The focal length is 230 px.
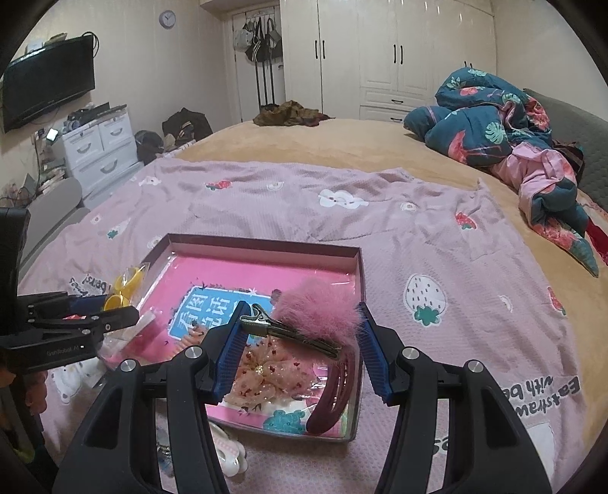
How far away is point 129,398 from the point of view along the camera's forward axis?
0.044m

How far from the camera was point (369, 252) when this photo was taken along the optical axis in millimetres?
326

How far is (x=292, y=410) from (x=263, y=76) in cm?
340.7

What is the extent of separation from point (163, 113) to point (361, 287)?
2454mm

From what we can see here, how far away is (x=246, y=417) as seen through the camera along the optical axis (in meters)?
0.170

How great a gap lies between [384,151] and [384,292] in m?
0.693

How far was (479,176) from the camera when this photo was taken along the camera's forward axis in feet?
2.079

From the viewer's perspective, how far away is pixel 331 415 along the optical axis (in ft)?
0.535

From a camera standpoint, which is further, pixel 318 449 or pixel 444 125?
pixel 444 125

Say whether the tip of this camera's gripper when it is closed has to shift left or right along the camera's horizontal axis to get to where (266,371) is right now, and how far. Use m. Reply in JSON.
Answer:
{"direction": "left", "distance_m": 0.032}

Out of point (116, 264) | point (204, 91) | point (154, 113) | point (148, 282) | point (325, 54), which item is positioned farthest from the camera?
point (204, 91)

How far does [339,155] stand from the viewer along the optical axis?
72.0cm

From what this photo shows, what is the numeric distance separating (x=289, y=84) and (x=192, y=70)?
116.0cm

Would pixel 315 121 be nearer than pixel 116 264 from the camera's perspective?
No

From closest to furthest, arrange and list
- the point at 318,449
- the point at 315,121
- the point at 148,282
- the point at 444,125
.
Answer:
the point at 318,449
the point at 148,282
the point at 444,125
the point at 315,121

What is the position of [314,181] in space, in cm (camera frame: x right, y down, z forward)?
(2.8, -15.1, 50.4)

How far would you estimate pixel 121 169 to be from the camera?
1116 mm

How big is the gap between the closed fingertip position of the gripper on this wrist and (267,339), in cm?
10.4

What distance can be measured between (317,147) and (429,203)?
1.665ft

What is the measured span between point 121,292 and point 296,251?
0.220 meters

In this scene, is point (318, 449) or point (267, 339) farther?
point (267, 339)

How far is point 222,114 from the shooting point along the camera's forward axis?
267.4 cm

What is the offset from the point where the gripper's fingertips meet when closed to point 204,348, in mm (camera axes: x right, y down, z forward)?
(-38, 1, -52)

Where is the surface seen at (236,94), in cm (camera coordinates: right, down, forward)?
(-92.3, -218.3, 267.5)

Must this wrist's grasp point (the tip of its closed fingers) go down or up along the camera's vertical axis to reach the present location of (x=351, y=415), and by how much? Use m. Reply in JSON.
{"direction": "down", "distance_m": 0.100}

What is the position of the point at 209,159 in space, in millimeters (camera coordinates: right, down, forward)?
(-334, -327, 756)

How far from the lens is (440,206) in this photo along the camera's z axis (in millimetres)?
416
